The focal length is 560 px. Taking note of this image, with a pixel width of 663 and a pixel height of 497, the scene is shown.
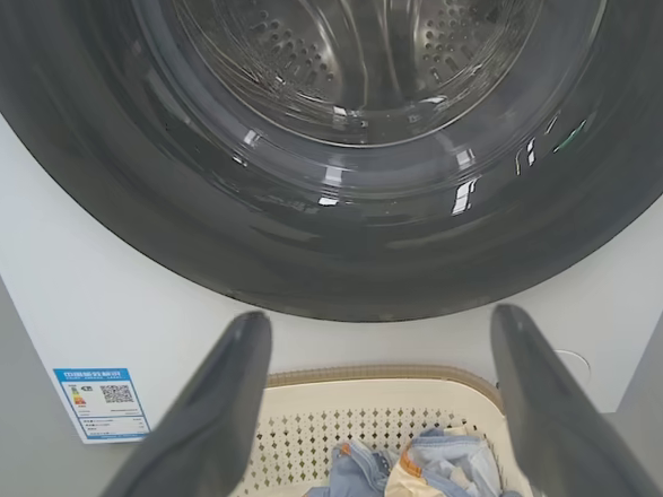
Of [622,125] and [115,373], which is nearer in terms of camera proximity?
[622,125]

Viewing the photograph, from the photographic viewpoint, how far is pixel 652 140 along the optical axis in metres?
0.348

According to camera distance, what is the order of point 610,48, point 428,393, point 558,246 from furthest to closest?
1. point 428,393
2. point 558,246
3. point 610,48

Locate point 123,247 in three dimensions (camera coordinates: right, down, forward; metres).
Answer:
(-0.154, 0.000, 0.441)

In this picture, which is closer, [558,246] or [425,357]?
[558,246]

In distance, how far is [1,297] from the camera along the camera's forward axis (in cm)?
79.4

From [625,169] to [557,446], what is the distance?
0.343m

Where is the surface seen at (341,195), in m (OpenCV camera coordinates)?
(0.008, -0.039, 0.423)

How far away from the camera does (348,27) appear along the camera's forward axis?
1.289ft

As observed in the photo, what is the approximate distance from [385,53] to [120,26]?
0.574 ft

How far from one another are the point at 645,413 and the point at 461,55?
0.461 meters

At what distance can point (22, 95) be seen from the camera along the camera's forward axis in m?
0.346

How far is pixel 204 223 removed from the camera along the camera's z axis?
16.02 inches

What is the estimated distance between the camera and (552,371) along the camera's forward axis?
0.085 meters

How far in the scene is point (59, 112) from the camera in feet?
1.169

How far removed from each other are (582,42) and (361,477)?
399 millimetres

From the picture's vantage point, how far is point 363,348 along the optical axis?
1.668 ft
